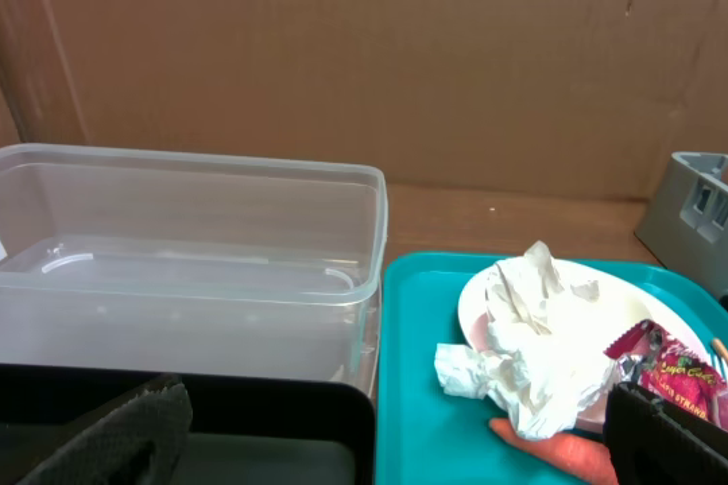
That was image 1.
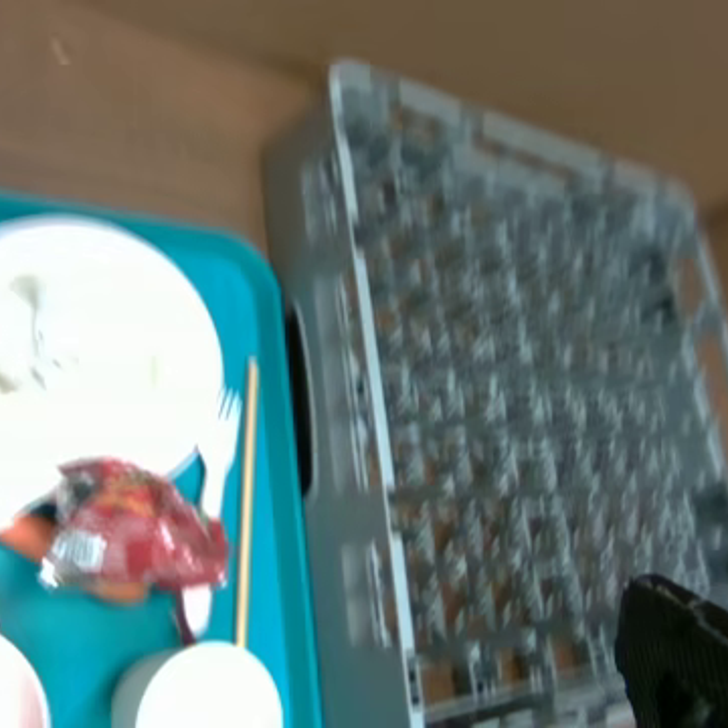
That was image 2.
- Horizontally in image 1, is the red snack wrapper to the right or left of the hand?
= right
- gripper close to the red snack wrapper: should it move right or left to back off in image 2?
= right
